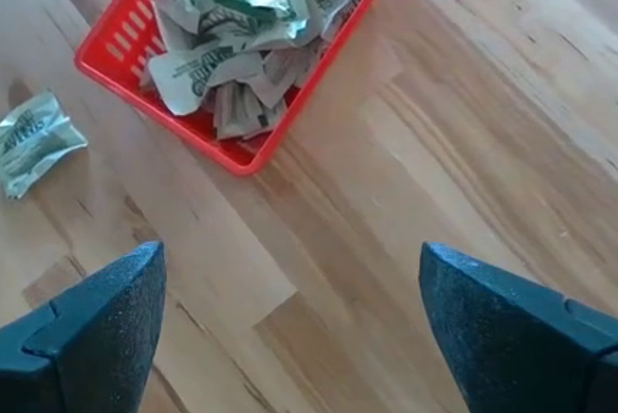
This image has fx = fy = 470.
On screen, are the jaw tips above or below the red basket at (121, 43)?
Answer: The jaw tips appear below the red basket at (121, 43) in the image.
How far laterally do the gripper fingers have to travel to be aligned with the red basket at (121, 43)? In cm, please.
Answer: 8.5 cm left, approximately.
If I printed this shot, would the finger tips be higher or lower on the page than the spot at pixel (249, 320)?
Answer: The finger tips are higher in the shot.
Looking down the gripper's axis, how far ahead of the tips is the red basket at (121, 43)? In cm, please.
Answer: 16.9 cm along the approach axis.
